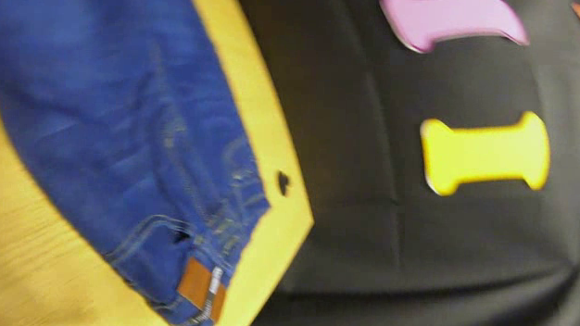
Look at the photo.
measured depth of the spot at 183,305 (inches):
8.2
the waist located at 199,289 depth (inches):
9.0
